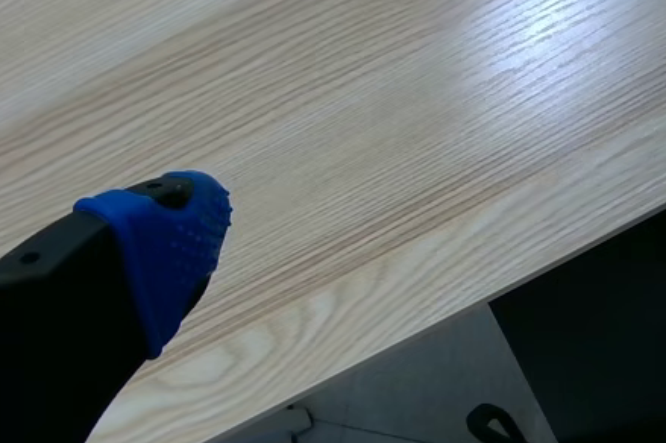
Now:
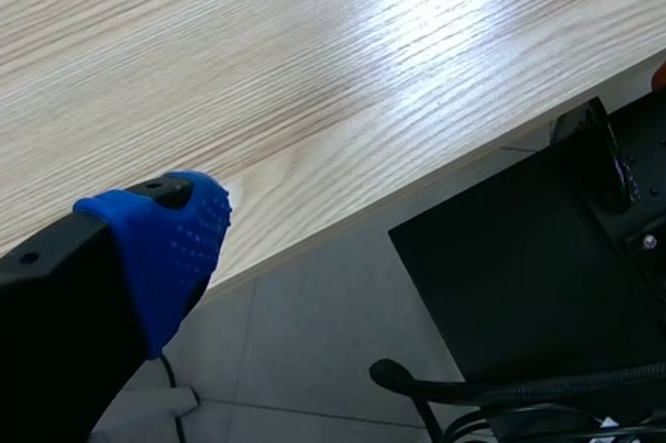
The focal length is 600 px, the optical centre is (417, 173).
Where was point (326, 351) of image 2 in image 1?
[431, 381]
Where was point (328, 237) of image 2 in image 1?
[412, 343]
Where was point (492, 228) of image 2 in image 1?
[586, 291]
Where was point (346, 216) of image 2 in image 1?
[428, 326]
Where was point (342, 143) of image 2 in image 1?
[424, 255]
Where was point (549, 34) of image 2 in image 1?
[627, 145]
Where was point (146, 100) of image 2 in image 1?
[254, 211]
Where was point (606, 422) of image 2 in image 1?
out of view
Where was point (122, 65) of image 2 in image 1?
[234, 179]
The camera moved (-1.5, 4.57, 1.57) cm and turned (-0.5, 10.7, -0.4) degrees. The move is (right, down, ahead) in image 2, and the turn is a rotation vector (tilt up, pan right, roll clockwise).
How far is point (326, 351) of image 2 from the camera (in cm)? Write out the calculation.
In image 1: (431, 381)
Lens distortion: small
Corrected for the turn = (431, 381) rotated by (0.5, -10.7, 0.4) degrees = (317, 378)
Shift in y = 378 - 351 = 27 px
Pixels from centre = 378 - 173 = 205 px
Depth = (focal length * move down - pixels from centre * move ahead) / shift = (600 * 4.57 - 205 * 1.57) / 27 = (2742 - 321.85) / 27 = 2420.15 / 27 = 89.6 cm
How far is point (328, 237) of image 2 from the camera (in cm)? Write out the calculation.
In image 1: (412, 343)
Lens distortion: small
Corrected for the turn = (412, 343) rotated by (0.5, -10.7, 0.4) degrees = (297, 340)
Shift in y = 340 - 237 = 103 px
Pixels from centre = 340 - 173 = 167 px
Depth = (focal length * move down - pixels from centre * move ahead) / shift = (600 * 4.57 - 167 * 1.57) / 103 = (2742 - 262.19) / 103 = 2479.81 / 103 = 24.1 cm
